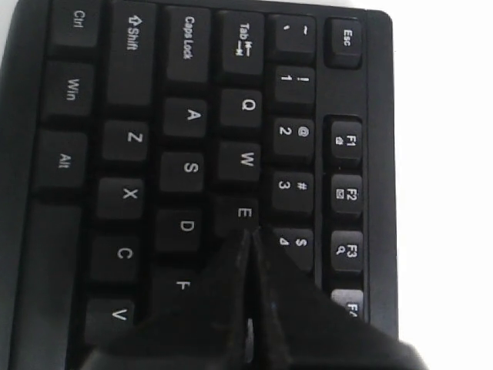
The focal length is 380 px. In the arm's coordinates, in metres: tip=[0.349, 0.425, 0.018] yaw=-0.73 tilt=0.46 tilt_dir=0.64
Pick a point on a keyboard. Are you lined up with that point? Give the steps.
Keyboard: at (168, 125)
Going straight down, the gripper lands at: (249, 273)
Error right in the image ≈ -0.028 m
Error up in the image ≈ 0.049 m
Image right, in the arm's axes = (cos(yaw), sin(yaw)) = (cos(-0.73), sin(-0.73)) = (0.745, -0.667)
Image up, in the arm's axes = (-sin(yaw), cos(yaw)) = (0.667, 0.745)
Move = error right × image right + error up × image up = -0.028 × (0.745, -0.667) + 0.049 × (0.667, 0.745) = (0.012, 0.055) m
New position = tip + move = (0.349, 0.425) + (0.012, 0.055) = (0.361, 0.480) m
Distance to move = √(0.012² + 0.055²) = 0.056 m
Lined up (within 0.02 m)? 0.056 ≥ 0.02, so no
